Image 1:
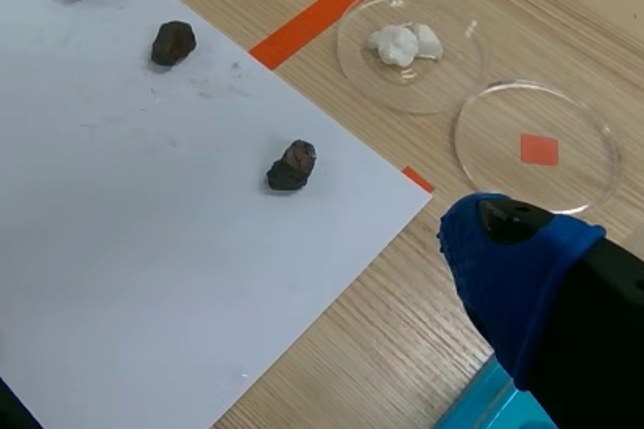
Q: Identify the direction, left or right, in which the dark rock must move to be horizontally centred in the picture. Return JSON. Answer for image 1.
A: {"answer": "right"}
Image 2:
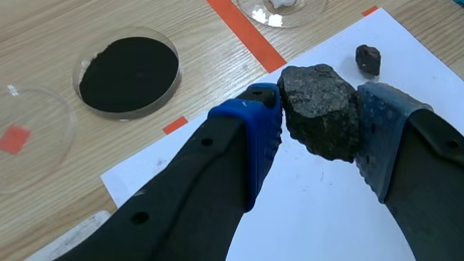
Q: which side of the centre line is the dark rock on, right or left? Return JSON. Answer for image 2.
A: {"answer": "right"}
